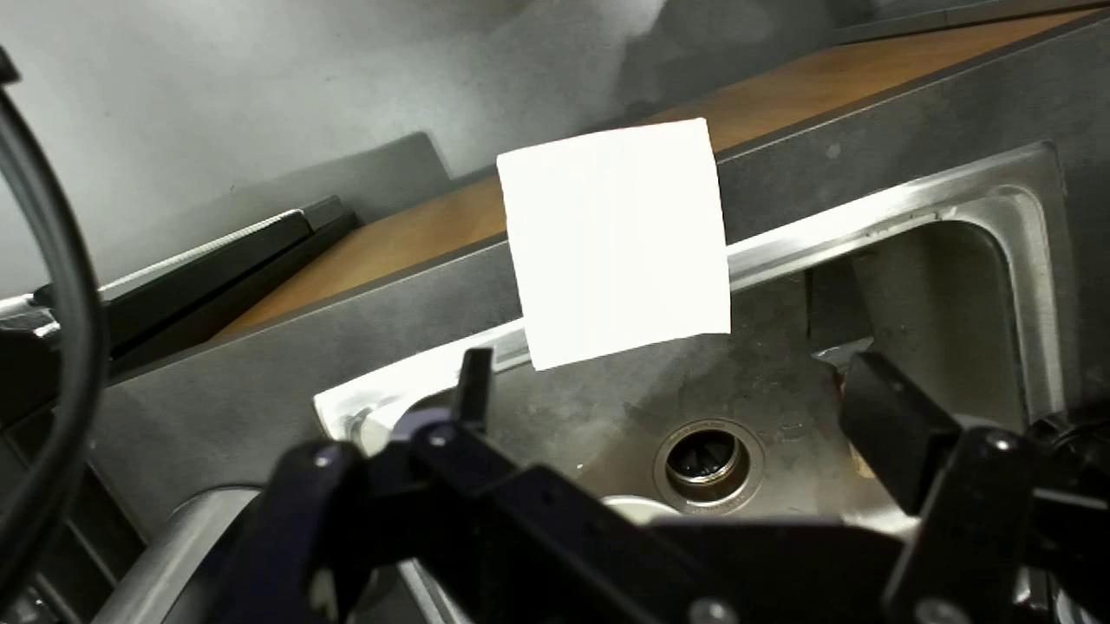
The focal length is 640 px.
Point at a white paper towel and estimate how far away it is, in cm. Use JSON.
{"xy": [610, 191], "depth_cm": 42.5}
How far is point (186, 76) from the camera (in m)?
1.16
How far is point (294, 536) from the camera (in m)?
0.09
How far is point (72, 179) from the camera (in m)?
1.21
